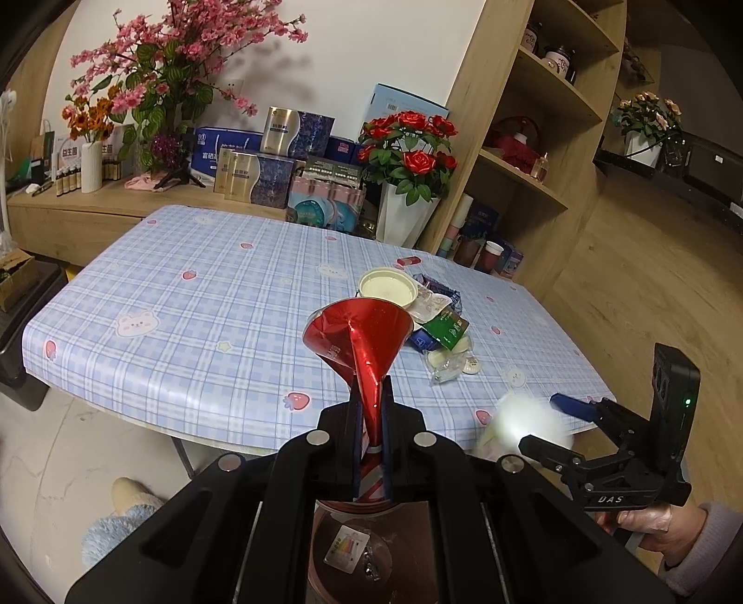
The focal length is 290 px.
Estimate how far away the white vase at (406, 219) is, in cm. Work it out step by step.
Physical size ≈ 14.3 cm
Endpoints: (379, 210), (425, 225)
Size in pixels = √((425 − 379)² + (225 − 210)²) = 48 px
Depth = focal length × physical size ÷ size in pixels = 290 × 14.3 ÷ 48 = 86.4 cm
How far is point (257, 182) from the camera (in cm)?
80.2
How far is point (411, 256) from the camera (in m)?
0.79
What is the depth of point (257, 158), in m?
0.76
